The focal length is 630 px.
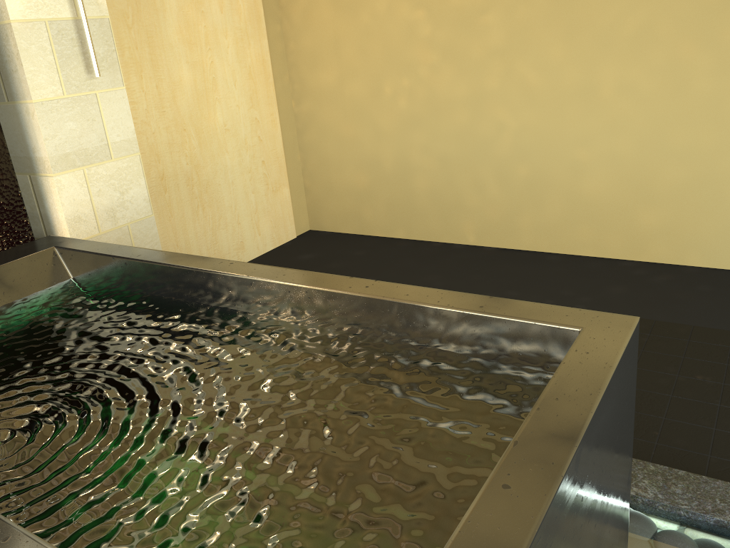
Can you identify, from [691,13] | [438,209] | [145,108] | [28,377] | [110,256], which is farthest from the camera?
[438,209]

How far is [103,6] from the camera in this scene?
282cm

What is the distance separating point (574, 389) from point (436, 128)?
3.05 m

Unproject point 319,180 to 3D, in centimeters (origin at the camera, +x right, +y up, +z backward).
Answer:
(-33, 61, -459)

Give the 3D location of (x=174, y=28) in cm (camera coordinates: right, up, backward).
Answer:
(-107, 132, -355)

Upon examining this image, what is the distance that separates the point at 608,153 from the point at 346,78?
1.73 m

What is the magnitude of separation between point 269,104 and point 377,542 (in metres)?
3.69

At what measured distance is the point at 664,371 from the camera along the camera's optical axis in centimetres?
248

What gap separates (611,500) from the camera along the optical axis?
1.25 meters

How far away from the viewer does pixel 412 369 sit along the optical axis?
1.43m

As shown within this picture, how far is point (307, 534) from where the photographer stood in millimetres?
991

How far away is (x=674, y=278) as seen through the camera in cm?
329

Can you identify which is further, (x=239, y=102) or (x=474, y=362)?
(x=239, y=102)

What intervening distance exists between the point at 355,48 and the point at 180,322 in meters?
2.77

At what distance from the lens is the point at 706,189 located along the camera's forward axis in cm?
325

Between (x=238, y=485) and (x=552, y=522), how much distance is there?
1.78ft

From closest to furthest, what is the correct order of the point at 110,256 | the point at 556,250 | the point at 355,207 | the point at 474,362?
the point at 474,362 → the point at 110,256 → the point at 556,250 → the point at 355,207

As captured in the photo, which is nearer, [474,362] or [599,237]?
[474,362]

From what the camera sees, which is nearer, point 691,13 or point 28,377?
point 28,377

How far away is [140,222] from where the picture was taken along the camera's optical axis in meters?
3.10

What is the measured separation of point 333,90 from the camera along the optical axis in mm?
4256

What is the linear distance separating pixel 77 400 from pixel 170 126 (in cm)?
245

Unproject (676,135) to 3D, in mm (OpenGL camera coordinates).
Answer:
(1595, 658, -3239)
